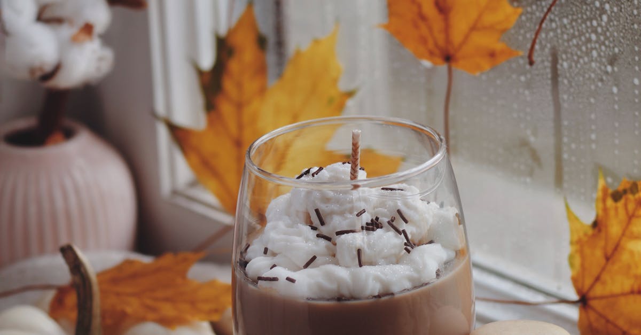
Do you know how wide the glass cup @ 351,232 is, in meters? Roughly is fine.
0.08m
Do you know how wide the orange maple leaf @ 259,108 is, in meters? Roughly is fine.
0.11m
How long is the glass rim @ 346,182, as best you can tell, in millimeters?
73mm
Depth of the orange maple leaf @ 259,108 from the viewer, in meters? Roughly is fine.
0.58m
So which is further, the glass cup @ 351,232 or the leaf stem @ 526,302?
The leaf stem
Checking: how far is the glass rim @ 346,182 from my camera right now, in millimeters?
383mm
